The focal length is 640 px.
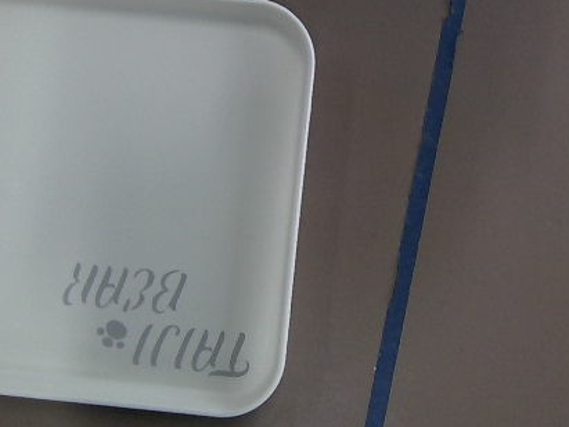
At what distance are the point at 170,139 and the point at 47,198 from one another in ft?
0.24

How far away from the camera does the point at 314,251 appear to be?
1.156 ft

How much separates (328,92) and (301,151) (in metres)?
0.04

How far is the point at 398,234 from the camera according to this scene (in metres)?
0.35

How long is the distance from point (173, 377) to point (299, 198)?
0.12 meters

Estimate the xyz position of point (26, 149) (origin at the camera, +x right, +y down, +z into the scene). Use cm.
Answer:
(-14.0, -3.5, 35.7)

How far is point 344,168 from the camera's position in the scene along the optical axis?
0.35m

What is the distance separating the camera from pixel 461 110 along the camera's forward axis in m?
0.34

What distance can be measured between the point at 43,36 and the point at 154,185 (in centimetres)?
10.0

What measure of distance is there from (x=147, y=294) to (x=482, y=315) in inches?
7.27

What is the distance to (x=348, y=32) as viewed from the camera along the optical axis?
344mm

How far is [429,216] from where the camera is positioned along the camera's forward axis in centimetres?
34.8

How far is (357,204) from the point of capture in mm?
350

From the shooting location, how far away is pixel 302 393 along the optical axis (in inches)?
14.09

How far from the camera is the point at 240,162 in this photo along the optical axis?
350 millimetres

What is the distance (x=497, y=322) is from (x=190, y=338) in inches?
6.67

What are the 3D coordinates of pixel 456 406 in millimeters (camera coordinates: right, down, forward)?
(95, 107, 354)

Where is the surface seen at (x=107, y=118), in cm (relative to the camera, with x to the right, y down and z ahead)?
(-9.6, -5.2, 35.3)
